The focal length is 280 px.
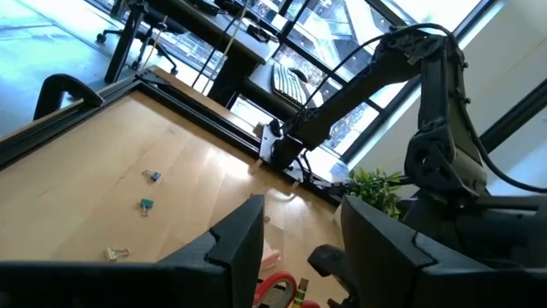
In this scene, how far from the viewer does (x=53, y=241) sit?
29.1 cm

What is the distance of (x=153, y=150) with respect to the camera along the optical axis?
48.9cm

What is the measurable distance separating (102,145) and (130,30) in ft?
6.23

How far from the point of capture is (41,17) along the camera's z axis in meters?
2.32

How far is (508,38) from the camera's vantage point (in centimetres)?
267.0

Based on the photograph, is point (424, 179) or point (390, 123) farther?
point (390, 123)

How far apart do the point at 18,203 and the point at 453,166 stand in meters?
0.45

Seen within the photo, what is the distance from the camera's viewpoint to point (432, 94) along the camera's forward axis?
0.34 metres

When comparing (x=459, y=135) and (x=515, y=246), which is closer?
(x=515, y=246)

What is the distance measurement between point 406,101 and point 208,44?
112.75 inches

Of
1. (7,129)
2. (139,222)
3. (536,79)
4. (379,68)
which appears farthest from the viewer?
(536,79)

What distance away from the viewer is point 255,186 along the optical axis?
591 millimetres

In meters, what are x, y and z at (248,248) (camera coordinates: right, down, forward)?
(-0.007, 0.024, 0.072)

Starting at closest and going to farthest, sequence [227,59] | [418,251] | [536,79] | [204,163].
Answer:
[418,251]
[204,163]
[227,59]
[536,79]

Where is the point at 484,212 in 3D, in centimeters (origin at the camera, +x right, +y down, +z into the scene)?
(17.9, 4.9, 23.4)

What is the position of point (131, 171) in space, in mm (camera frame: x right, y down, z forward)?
(-213, 26, 425)

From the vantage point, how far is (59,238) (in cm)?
29.6

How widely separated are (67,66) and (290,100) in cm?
190.8

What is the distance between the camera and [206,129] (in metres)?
0.65

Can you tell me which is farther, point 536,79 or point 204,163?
point 536,79

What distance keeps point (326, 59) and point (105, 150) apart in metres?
3.12

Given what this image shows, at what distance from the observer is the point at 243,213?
3.32 inches

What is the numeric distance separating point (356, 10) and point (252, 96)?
264.2 centimetres
